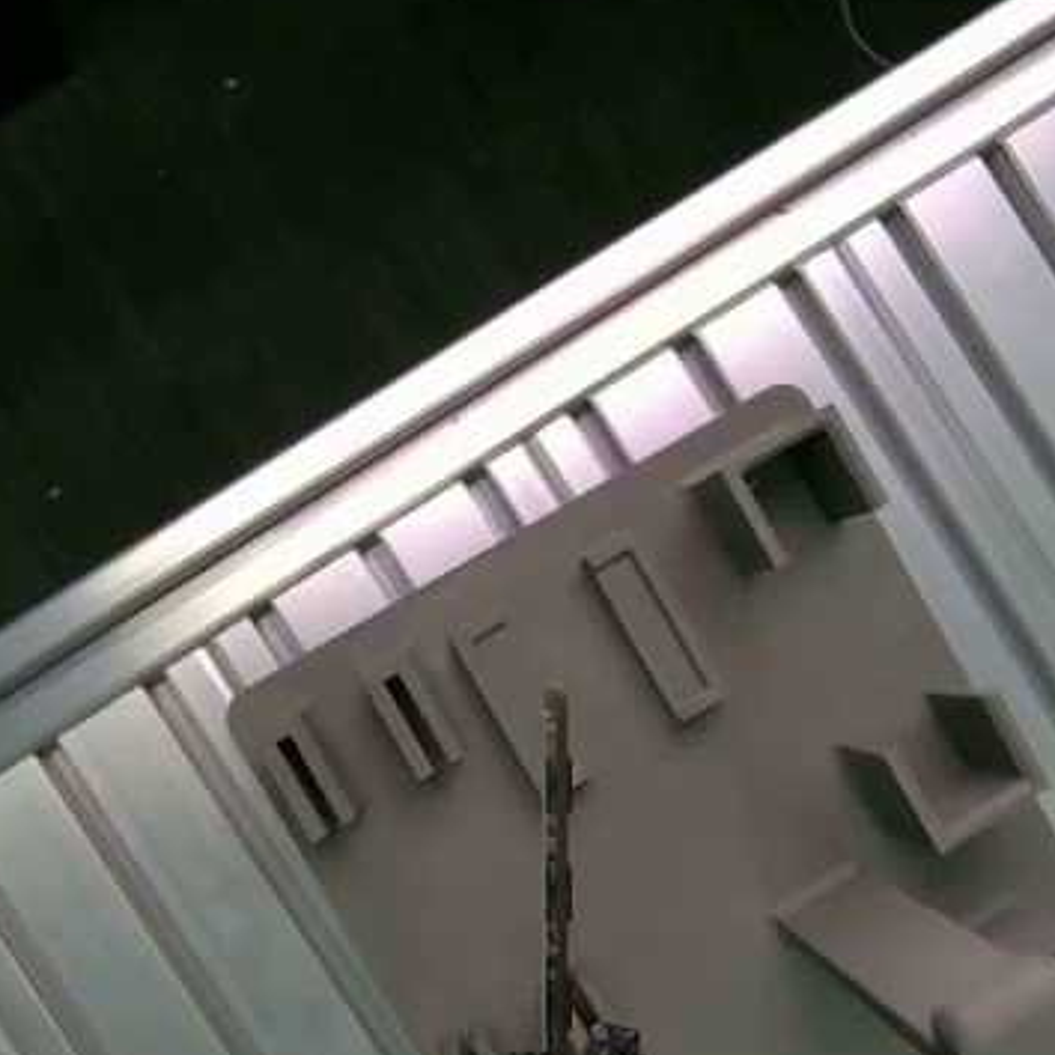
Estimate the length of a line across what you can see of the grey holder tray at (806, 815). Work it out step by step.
True size ≈ 19.8 cm
Edges: (422, 1041), (1002, 710)
Apparent size = √((1002 - 422)² + (1041 - 710)²) = 668 px
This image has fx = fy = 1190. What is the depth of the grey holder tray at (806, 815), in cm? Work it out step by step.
Distance = focal length × true size / apparent size = 1190 × 19.8 / 668 = 35.3 cm
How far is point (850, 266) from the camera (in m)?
0.38
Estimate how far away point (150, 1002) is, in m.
0.37
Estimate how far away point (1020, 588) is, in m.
0.38
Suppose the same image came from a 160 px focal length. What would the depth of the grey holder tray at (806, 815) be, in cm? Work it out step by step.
Distance = focal length × true size / apparent size = 160 × 19.8 / 668 = 4.7 cm
